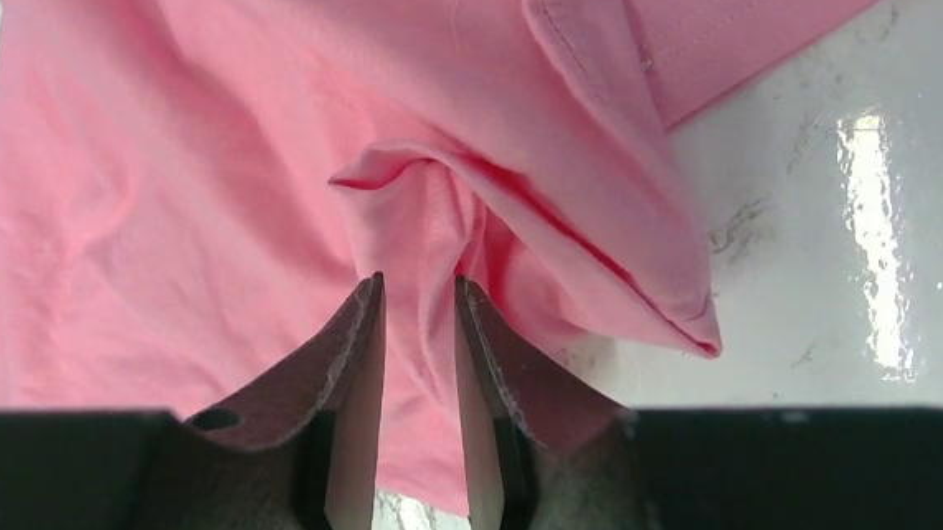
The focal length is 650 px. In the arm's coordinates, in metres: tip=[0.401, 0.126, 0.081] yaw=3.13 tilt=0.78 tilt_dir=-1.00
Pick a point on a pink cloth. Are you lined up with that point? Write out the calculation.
Pink cloth: at (299, 63)
Where the gripper would land if lowered vertically: (479, 252)
Offset right in the image ≈ -0.063 m
Offset up in the image ≈ 0.051 m
Image right, in the arm's axes = (cos(yaw), sin(yaw)) = (cos(3.13), sin(3.13)) = (-1.000, 0.012)
Image up, in the arm's axes = (-sin(yaw), cos(yaw)) = (-0.012, -1.000)
Move = offset right × image right + offset up × image up = -0.063 × (-1.000, 0.012) + 0.051 × (-0.012, -1.000) = (0.062, -0.052) m
New position = tip + move = (0.401, 0.126) + (0.062, -0.052) = (0.463, 0.074) m
Distance to move = √(0.062² + (-0.052)²) = 0.081 m
Lined up (within 0.02 m)? 0.081 ≥ 0.02, so no
